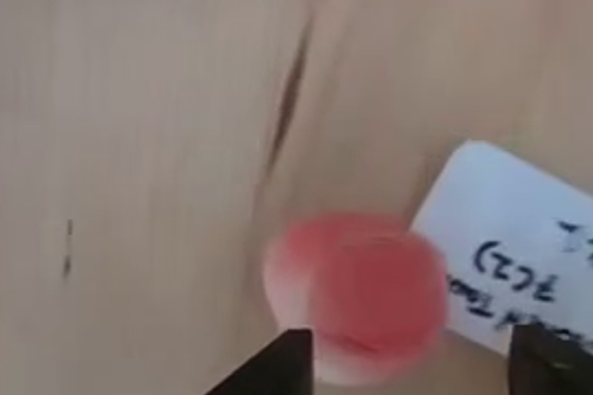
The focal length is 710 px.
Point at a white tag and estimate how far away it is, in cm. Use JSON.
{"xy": [558, 262], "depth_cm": 11.4}
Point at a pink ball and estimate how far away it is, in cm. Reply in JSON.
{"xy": [354, 271], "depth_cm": 10.0}
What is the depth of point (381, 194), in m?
0.12
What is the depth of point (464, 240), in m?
0.12
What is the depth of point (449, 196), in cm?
11.6
